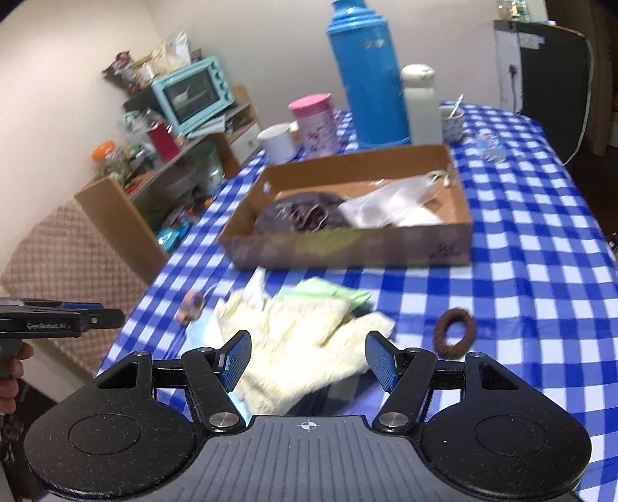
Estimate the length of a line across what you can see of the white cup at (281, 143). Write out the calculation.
Real span ≈ 7.2 cm
Edges: (264, 149), (293, 139)
Span in pixels = √((293 − 264)² + (149 − 139)²) = 31 px
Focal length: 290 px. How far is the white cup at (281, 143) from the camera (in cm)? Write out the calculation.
Distance from the camera = focal length × real span ÷ span in pixels = 290 × 7.2 ÷ 31 = 67.4 cm
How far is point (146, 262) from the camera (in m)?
0.992
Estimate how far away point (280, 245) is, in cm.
37.4
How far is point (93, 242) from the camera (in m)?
0.825
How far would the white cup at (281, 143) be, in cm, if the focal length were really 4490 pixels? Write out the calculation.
Distance from the camera = focal length × real span ÷ span in pixels = 4490 × 7.2 ÷ 31 = 1042.8 cm
